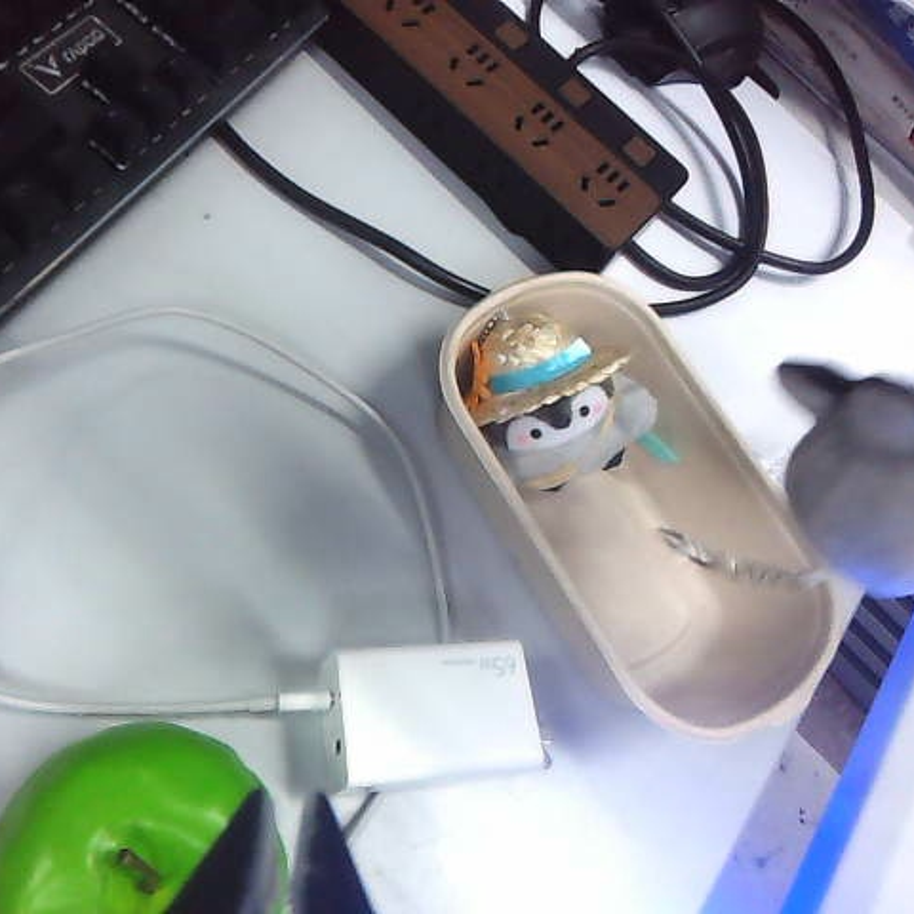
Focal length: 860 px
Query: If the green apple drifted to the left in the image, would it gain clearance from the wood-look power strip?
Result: yes
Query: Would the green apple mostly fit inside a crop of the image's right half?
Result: no
